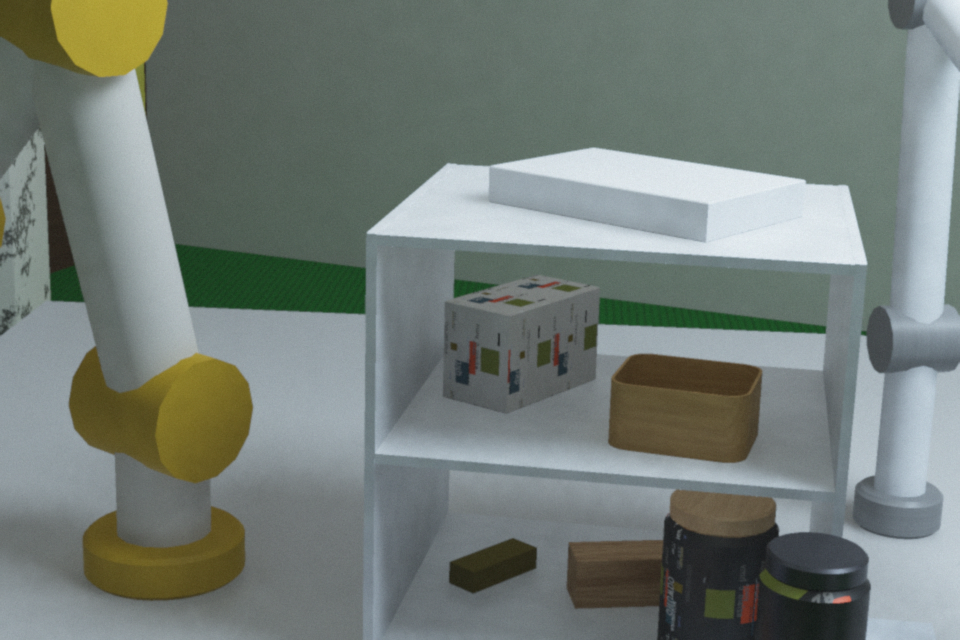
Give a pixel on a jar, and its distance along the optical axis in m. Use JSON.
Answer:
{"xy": [713, 564], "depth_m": 1.145}

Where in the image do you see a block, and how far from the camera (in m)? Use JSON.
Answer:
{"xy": [614, 573], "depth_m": 1.269}

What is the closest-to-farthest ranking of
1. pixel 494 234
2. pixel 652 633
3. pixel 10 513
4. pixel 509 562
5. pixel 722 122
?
pixel 494 234
pixel 652 633
pixel 509 562
pixel 10 513
pixel 722 122

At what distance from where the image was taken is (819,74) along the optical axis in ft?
14.347

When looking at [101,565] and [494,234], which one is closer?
[494,234]

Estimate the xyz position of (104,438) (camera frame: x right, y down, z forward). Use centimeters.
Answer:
(-29.5, 9.3, 128.8)

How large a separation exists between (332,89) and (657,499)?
3.586 meters

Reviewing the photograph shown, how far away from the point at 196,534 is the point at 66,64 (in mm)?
397

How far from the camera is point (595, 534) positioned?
4.654 ft

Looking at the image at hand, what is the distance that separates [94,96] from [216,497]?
468mm

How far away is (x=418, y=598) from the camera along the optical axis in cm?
128.3

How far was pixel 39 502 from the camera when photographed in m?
1.477

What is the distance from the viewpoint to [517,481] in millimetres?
1561

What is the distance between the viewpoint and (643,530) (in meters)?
1.430

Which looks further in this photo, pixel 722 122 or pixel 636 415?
pixel 722 122

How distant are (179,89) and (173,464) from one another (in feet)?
13.309

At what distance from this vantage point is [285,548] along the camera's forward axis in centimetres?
139.2

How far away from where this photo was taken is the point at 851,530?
146.4 centimetres

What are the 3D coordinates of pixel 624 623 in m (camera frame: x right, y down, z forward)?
(0.110, 0.231, 1.250)
